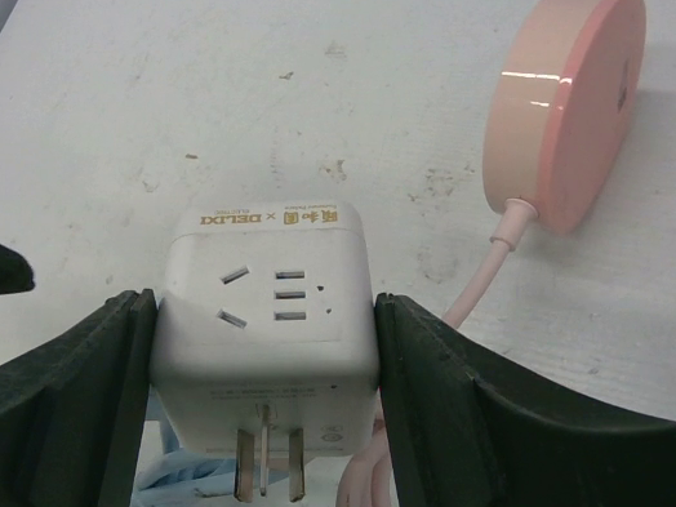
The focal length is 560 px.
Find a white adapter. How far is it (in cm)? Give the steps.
Position in the image: (265, 342)
Opposite edges: (152, 352), (377, 352)
Apparent size = 377 - 152 = 225 px
Physical size ≈ 5.3 cm
Distance from the camera = focal length * physical size / apparent size = 560 * 5.3 / 225 = 13.2 cm
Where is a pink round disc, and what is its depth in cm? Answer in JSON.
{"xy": [565, 90], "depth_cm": 19.7}
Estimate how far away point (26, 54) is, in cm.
62.2
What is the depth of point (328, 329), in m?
0.133
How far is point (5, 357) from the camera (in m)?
0.439
